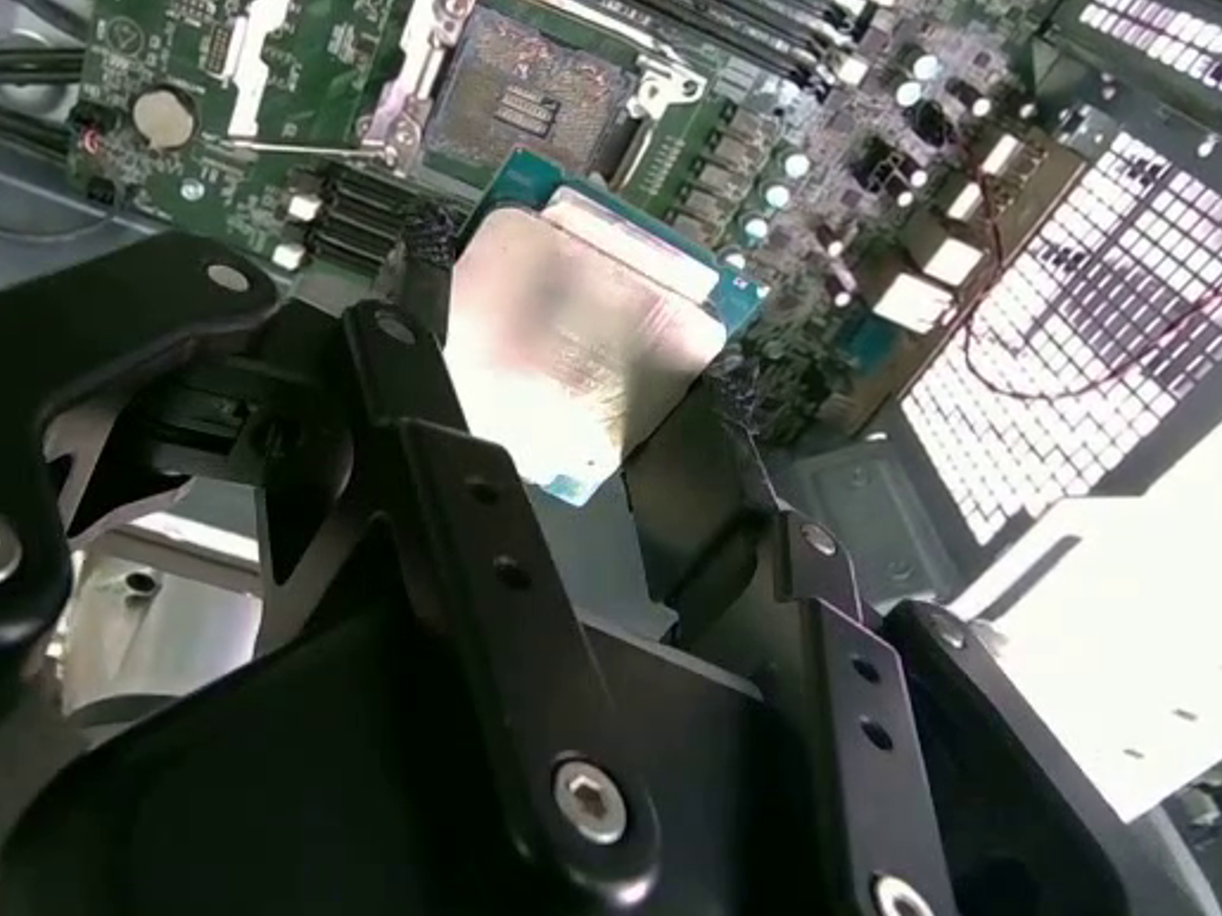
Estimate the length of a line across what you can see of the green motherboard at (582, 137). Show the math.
True size ≈ 32.2 cm
Endpoints: (77, 137), (1026, 137)
Size in the image = 1026 − 77 = 949 px
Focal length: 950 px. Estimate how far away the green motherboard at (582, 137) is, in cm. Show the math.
Depth = focal length × true size / size in the image = 950 × 32.2 / 949 = 32.2 cm
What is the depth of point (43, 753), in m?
0.06
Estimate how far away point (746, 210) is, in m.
0.34
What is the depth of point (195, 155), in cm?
33.1
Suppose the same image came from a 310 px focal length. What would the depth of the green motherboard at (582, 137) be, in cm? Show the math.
Depth = focal length × true size / size in the image = 310 × 32.2 / 949 = 10.5 cm
